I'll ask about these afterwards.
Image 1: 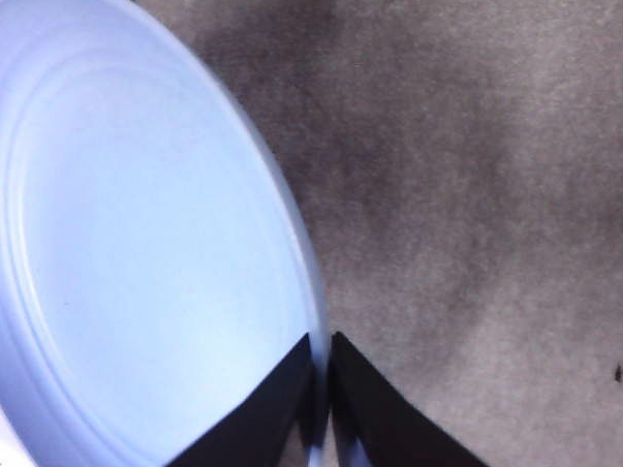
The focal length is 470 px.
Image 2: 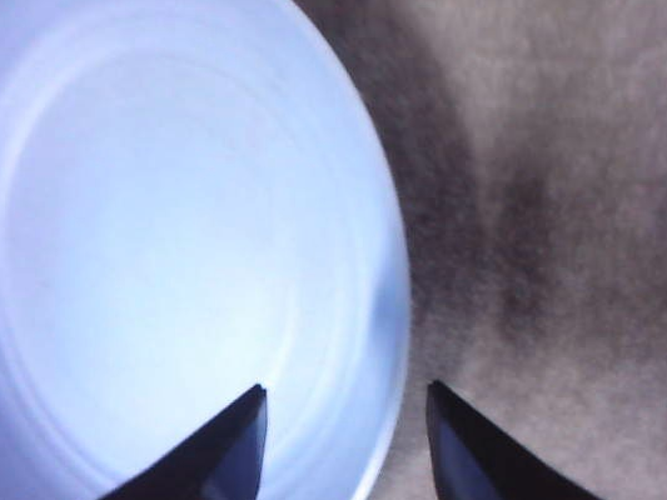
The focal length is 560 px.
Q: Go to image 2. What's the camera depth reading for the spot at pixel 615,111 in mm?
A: 127 mm.
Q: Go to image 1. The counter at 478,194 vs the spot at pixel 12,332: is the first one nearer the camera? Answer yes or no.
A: Yes.
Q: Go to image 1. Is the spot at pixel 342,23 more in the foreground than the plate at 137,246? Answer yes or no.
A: No.
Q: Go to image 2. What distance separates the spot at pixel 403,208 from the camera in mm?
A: 151 mm.
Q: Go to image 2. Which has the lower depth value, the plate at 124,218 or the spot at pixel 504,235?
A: The spot at pixel 504,235.
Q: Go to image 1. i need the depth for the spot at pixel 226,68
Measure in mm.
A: 230 mm.
